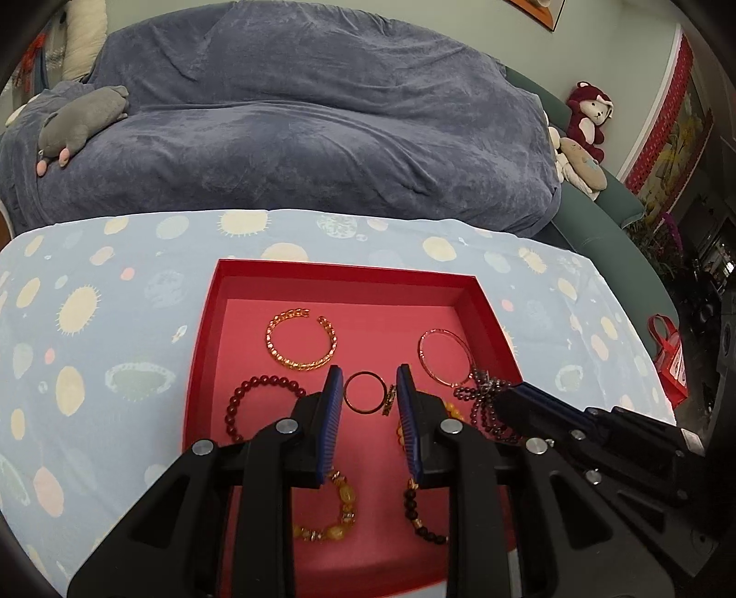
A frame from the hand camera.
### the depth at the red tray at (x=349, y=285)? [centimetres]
25.2 cm.

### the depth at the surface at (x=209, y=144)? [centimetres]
57.4 cm.

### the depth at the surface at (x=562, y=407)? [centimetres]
10.7 cm.

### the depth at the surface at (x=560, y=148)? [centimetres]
131.1 cm.

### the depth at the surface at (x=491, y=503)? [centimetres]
4.7 cm.

